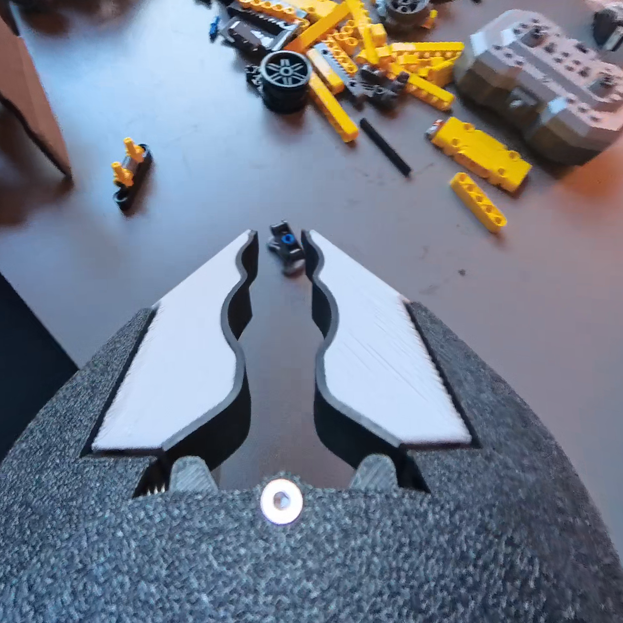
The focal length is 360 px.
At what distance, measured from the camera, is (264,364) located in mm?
174

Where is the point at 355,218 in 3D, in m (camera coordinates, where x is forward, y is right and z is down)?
(0.201, 0.024, -0.055)

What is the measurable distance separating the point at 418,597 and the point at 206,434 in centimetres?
4.0

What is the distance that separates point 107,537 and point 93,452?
1.8 centimetres

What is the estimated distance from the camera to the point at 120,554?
0.159 ft

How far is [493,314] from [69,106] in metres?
0.272

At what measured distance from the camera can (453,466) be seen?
0.066 meters

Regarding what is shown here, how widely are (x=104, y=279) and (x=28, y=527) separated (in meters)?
0.143

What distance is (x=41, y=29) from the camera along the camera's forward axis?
0.204 meters

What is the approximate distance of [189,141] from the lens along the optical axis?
0.652ft

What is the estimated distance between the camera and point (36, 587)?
4.5 centimetres

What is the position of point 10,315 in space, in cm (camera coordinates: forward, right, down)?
(24.8, -22.2, 0.1)

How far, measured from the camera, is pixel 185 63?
213 millimetres

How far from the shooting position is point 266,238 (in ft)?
0.625

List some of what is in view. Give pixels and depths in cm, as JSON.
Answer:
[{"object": "table", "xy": [181, 104], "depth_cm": 20.5}, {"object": "small black connector", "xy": [285, 246], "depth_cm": 17.1}]
